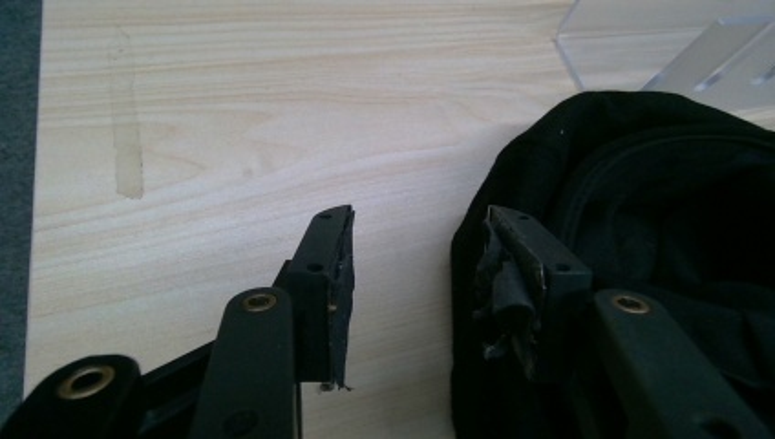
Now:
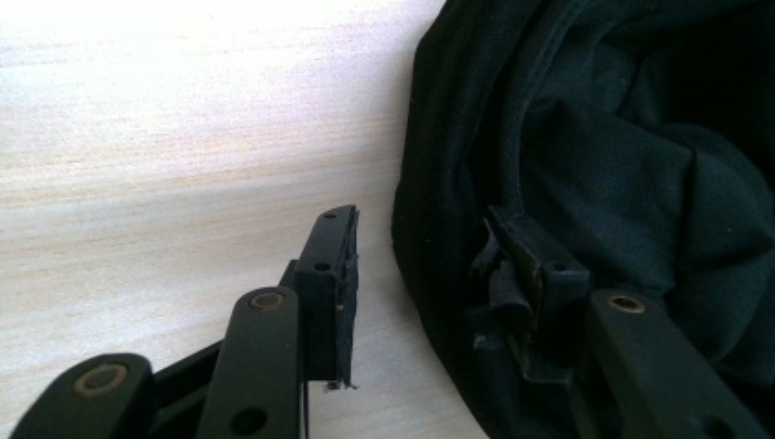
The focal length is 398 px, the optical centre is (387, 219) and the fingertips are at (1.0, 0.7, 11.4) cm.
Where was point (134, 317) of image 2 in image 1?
out of view
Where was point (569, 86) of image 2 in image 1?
[597, 258]
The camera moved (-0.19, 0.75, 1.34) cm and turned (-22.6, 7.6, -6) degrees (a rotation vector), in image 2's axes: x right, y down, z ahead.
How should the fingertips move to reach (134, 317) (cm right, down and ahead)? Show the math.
In image 1: out of view, so can't triangulate
Estimated depth ≈ 12.0 cm
Right of the camera = (x - centre x) · depth / focal length = (134 - 387) · 12.0 / 398 = -7.6 cm
Down from the camera = (y - centre y) · depth / focal length = (317 - 219) · 12.0 / 398 = 3.0 cm
From the fingertips = (right, down, depth) - fingertips = (-7.6, 3.0, 12.0) - (1.0, 0.7, 11.4) = (-8.6, 2.3, 0.6) cm
If I closed now, would that point be between the fingertips? no
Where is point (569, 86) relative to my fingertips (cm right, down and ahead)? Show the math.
In image 1: (597, 258)
Lens distortion: small
Corrected for the turn = (597, 258) rotated by (22.6, -7.6, 6) degrees = (541, 119)
Parallax in y = 119 - 86 = 33 px
Pixels from centre = 119 - 219 = -100 px
Depth = (focal length · move down - pixels from centre · move ahead) / parallax = (398 · 0.75 - (-100) · 1.34) / 33 = (298.5 - (-134)) / 33 = 432.5 / 33 = 13.1 cm
Right of the camera = (x - centre x) · depth / focal length = (569 - 387) · 13.1 / 398 = 6.0 cm
Down from the camera = (y - centre y) · depth / focal length = (86 - 219) · 13.1 / 398 = -4.4 cm
From the fingertips = (right, down, depth) - fingertips = (6.0, -4.4, 13.1) - (1.0, 0.7, 11.4) = (5.0, -5.1, 1.7) cm
If I closed now, would that point be between the fingertips? no
